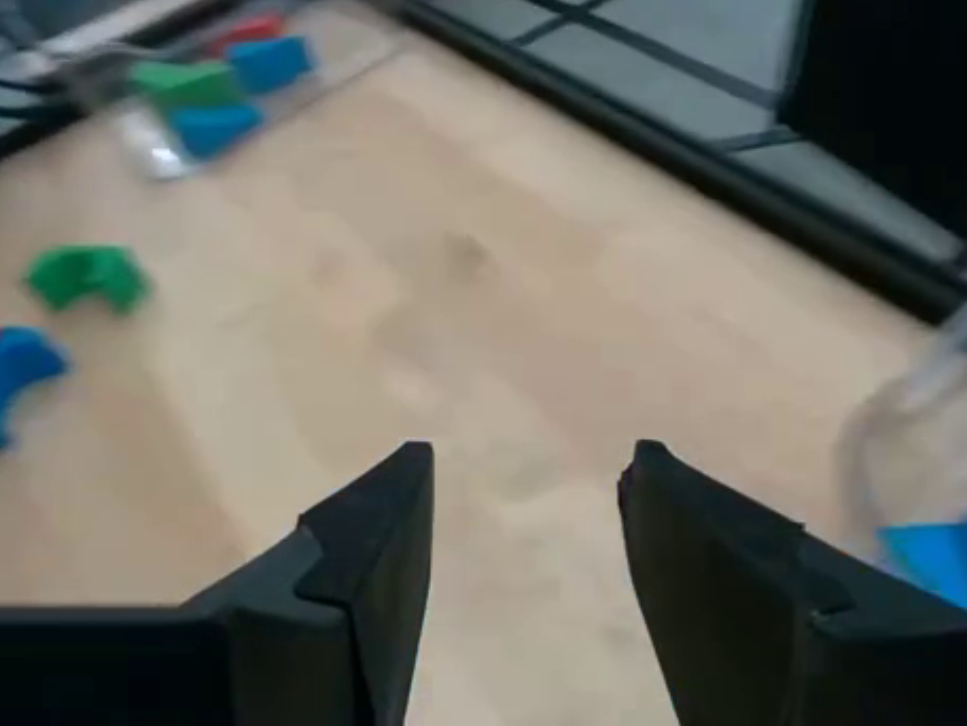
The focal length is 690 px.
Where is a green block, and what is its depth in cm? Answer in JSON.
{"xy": [200, 85], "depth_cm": 49.9}
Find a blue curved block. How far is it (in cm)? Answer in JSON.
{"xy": [208, 128], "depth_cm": 49.2}
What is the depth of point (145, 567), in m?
0.30
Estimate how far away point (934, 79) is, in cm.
124.7
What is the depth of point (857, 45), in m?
1.36
